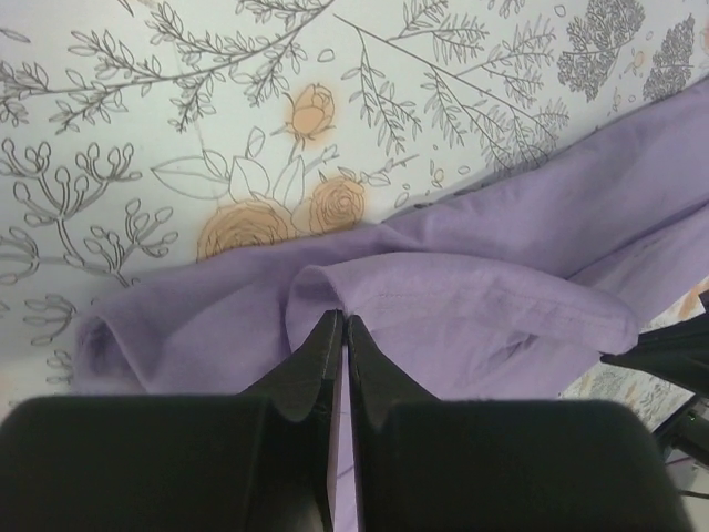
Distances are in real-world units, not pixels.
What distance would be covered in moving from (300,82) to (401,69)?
0.045m

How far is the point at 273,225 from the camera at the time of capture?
0.553 feet

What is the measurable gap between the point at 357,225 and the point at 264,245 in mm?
44

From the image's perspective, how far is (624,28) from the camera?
0.239 meters

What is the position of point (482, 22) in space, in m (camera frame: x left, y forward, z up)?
(-0.059, 0.186, 0.107)

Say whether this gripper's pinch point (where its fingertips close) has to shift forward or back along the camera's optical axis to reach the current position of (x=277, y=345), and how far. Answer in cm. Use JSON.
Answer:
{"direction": "forward", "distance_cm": 2.2}

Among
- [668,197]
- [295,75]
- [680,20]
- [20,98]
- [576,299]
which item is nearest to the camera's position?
[20,98]

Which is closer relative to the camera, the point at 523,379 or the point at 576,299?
the point at 576,299

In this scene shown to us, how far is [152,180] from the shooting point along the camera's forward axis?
0.139 m

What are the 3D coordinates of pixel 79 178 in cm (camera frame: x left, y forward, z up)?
(7.9, 12.8, 2.7)

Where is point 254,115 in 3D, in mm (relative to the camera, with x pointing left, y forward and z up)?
(32, 149, 53)

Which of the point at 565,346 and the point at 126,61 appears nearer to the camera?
the point at 126,61

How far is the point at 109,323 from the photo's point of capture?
0.137 meters

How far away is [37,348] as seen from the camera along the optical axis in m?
0.139

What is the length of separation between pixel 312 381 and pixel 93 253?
9.5 cm

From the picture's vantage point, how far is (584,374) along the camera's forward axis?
365 mm

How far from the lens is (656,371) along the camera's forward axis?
0.245m

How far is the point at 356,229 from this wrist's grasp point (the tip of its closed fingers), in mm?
52

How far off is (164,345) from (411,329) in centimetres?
11.6

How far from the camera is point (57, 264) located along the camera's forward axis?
13.3 centimetres

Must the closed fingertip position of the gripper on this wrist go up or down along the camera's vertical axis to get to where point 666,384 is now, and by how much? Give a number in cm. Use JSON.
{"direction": "down", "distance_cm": 13.1}

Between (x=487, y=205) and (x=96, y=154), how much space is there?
164 mm

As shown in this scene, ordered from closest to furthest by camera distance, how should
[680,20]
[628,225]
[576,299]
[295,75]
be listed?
[295,75], [576,299], [680,20], [628,225]

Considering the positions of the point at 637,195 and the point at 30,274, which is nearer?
the point at 30,274

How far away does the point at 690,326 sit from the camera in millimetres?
227

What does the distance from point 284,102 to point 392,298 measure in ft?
0.277

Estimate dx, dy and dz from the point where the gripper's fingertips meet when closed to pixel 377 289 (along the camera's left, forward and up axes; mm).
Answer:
(-13, 18, 10)
